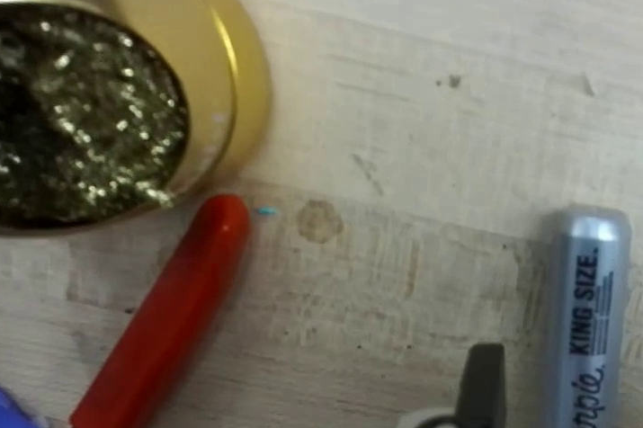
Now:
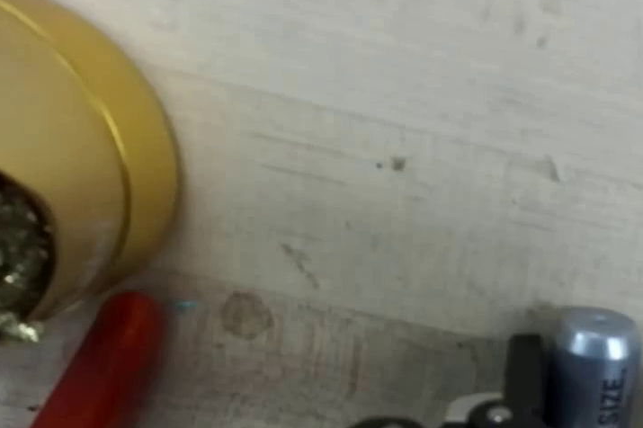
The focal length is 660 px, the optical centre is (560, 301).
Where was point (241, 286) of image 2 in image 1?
[316, 194]
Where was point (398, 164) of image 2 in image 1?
[455, 82]
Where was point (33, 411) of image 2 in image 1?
[129, 313]
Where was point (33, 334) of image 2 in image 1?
[168, 200]
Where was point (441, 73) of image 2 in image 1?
[492, 0]
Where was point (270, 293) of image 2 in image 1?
[341, 200]
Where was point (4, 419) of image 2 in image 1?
[103, 321]
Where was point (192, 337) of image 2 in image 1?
[272, 242]
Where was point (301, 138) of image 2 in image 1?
[372, 60]
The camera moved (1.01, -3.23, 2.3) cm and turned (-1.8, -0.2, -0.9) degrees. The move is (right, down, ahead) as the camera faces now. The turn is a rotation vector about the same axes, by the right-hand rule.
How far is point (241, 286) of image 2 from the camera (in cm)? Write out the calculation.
Same point in image 1: (316, 194)
Lens distortion: small
Corrected for the turn = (316, 194) rotated by (1.8, 0.2, 0.9) degrees = (319, 169)
Disparity in y = 169 - 286 = -117 px
Pixels from centre = 169 - 301 = -132 px
Depth = (focal length × move down - pixels from centre × move ahead) / disparity = (660 × (-3.23) - (-132) × 2.3) / (-117) = (-2131.8 - (-303.6)) / (-117) = -1828.2 / (-117) = 15.6 cm
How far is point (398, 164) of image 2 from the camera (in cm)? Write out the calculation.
Same point in image 1: (455, 82)
Lens distortion: small
Corrected for the turn = (455, 82) rotated by (1.8, 0.2, 0.9) degrees = (460, 57)
Disparity in y = 57 - 164 = -107 px
Pixels from centre = 57 - 301 = -244 px
Depth = (focal length × move down - pixels from centre × move ahead) / disparity = (660 × (-3.23) - (-244) × 2.3) / (-107) = (-2131.8 - (-561.2)) / (-107) = -1570.6 / (-107) = 14.7 cm
